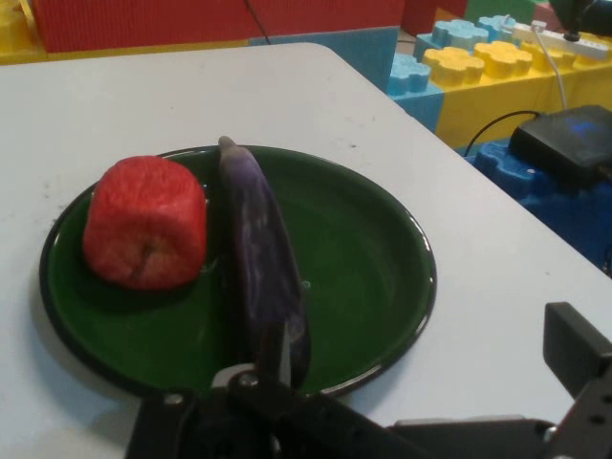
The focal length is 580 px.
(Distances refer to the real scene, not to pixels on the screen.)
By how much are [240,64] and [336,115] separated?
13.7 cm

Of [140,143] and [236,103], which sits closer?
[140,143]

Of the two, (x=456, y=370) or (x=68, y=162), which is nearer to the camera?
(x=456, y=370)

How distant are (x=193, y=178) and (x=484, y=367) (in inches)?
7.81

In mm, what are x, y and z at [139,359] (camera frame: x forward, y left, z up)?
(303, 87, -68)

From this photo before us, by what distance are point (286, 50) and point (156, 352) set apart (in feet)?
1.472

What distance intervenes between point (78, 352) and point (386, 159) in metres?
0.309

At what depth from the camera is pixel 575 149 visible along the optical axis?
908 millimetres

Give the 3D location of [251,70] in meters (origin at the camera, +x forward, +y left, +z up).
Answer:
(0.611, 0.059, 0.168)

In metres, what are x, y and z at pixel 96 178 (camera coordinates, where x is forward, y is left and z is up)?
(0.431, 0.156, 0.038)

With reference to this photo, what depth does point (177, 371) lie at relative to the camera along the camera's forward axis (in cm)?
30.0

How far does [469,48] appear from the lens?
4.596 feet

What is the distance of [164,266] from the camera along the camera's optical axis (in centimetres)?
32.9

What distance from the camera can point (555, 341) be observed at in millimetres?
167

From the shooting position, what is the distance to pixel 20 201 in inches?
15.75

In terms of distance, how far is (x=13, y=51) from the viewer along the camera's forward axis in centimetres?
80.2

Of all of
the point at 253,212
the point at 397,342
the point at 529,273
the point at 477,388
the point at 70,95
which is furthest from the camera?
the point at 70,95

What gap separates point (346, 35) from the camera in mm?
1010

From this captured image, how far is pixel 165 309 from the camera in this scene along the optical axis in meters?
0.333

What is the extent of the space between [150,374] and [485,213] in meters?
0.278

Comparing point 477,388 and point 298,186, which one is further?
point 298,186

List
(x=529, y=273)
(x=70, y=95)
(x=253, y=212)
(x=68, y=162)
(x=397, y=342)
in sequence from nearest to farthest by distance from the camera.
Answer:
(x=397, y=342) → (x=253, y=212) → (x=529, y=273) → (x=68, y=162) → (x=70, y=95)

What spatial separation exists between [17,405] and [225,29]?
29.12 inches
